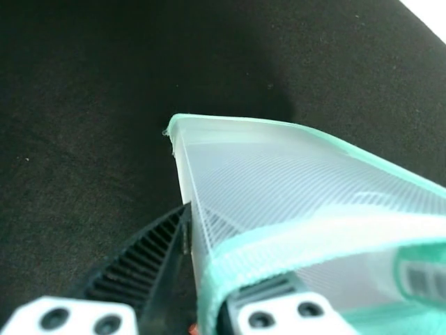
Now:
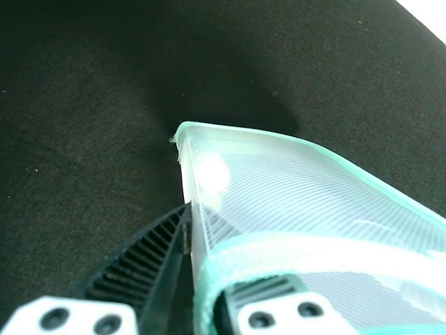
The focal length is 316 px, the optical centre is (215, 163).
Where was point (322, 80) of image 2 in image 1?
[317, 74]
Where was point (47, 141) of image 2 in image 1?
[38, 130]
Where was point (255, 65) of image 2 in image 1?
[250, 57]
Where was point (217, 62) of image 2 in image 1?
[211, 53]
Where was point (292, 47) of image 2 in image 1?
[288, 39]
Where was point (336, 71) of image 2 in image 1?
[331, 65]
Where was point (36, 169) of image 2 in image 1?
[27, 158]
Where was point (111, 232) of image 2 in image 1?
[102, 223]
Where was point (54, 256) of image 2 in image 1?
[44, 246]
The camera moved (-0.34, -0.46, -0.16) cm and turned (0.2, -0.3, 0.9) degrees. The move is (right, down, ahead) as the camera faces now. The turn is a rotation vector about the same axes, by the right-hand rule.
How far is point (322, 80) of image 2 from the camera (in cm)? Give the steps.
Match in image 1: (317, 74)
Lens distortion: small
Without the rotation = (317, 74) rotated by (-0.2, 0.3, -0.9) degrees = (317, 73)
Parallax in y = 73 − 80 = -7 px, too small to triangulate
Estimated depth ≈ 23.5 cm
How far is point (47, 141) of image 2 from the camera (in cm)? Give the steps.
Match in image 1: (38, 130)
Lens distortion: small
Without the rotation = (38, 130) rotated by (-0.2, 0.3, -0.9) degrees = (40, 134)
Parallax in x = 40 − 47 = -7 px, too small to triangulate
Estimated depth ≈ 21.6 cm
